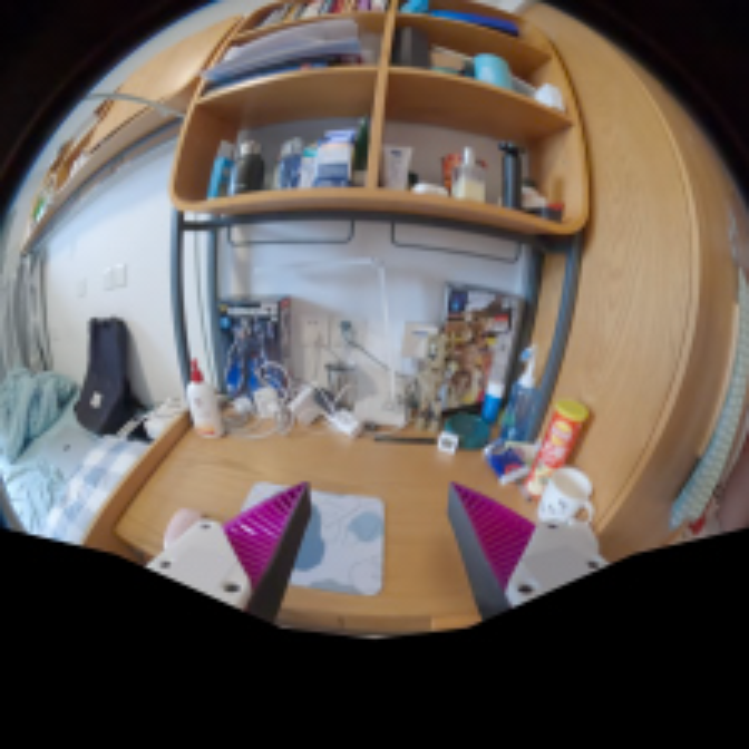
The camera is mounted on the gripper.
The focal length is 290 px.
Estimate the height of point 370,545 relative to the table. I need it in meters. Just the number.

0.000

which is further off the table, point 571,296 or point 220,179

point 220,179

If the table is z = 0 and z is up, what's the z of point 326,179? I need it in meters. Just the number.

0.576

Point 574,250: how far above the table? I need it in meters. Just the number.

0.518

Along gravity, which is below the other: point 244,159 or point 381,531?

point 381,531

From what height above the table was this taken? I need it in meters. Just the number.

0.443

